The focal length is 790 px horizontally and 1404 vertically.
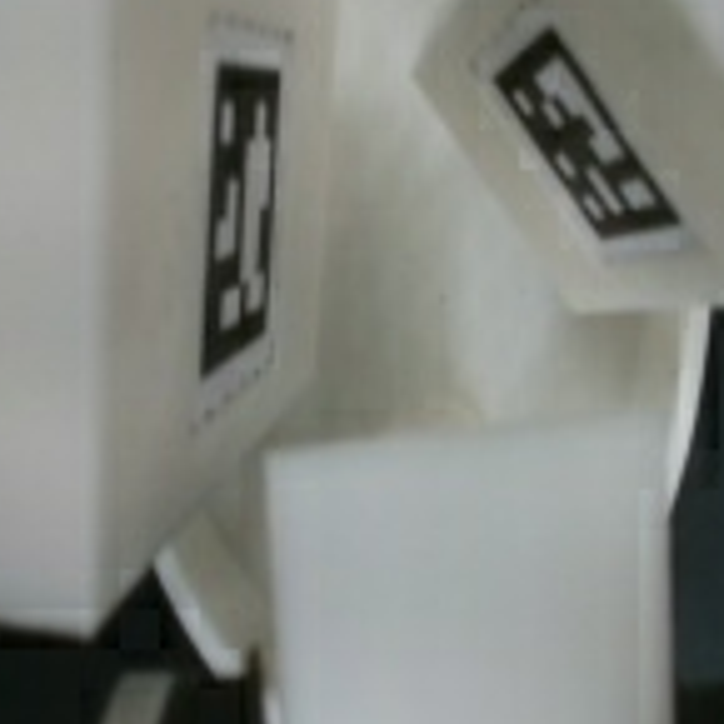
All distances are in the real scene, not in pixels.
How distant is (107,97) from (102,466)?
0.02 m

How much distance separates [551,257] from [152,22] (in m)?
0.07

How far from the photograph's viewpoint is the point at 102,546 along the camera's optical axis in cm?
7.0

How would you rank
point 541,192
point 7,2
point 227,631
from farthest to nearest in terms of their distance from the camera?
point 227,631 > point 541,192 > point 7,2

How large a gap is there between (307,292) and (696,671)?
0.10 m

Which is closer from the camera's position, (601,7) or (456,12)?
(601,7)

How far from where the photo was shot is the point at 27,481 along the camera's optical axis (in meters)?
0.07

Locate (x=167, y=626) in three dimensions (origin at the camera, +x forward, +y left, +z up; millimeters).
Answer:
(166, 40, -30)

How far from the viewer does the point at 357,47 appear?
143 millimetres

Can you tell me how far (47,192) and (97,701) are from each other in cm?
11.8

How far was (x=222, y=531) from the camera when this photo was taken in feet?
0.49

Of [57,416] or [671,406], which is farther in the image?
[671,406]

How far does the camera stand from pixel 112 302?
2.66 inches

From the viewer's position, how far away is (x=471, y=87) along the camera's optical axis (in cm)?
10.7

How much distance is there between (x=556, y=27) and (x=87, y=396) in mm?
50

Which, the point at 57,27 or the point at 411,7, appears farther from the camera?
the point at 411,7

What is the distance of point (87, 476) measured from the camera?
0.07m

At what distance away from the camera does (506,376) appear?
0.494ft

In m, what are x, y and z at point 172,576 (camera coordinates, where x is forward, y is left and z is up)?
(0.135, 0.032, -0.020)

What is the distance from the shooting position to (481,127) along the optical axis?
11.2 cm

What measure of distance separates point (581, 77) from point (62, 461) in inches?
2.17

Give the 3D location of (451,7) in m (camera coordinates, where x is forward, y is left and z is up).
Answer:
(0.101, -0.012, 0.026)

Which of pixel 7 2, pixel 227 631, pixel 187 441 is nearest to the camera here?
pixel 7 2
